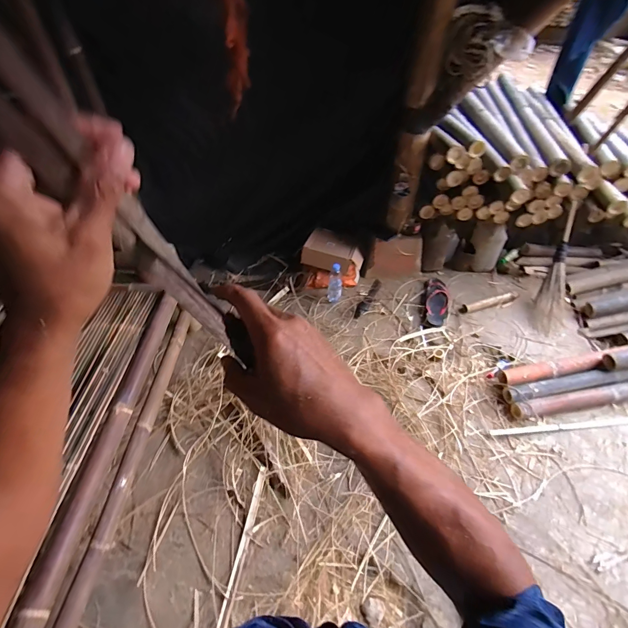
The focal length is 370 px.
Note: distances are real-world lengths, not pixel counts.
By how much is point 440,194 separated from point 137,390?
1.51 meters

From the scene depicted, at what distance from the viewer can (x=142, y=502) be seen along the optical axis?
4.318 ft

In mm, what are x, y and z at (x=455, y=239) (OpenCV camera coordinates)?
(746, -391, 1926)

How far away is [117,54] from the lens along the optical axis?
152.6cm

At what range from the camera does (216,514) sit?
128.5 cm

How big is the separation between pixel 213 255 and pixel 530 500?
1.82m

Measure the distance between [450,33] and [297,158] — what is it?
871 mm

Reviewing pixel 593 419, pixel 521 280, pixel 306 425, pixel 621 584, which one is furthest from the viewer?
pixel 521 280

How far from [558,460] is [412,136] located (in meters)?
1.42

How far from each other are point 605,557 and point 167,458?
5.089 ft

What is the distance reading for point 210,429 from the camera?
1.46 meters

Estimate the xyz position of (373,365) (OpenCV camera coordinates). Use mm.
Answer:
(268, 233, 1654)

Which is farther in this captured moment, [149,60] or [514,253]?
[514,253]

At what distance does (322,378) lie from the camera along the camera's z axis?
0.27 meters

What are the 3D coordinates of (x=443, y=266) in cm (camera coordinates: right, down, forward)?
(70.9, -26.2, 200.3)

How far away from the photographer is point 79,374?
1259 millimetres

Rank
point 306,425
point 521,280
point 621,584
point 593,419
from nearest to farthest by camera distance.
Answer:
point 306,425
point 621,584
point 593,419
point 521,280

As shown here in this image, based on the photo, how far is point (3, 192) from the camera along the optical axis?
0.621 feet

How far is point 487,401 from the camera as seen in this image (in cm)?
155.4

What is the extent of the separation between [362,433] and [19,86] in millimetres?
279

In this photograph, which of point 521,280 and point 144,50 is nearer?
point 144,50

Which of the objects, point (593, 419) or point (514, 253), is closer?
point (593, 419)

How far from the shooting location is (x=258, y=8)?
1477 mm
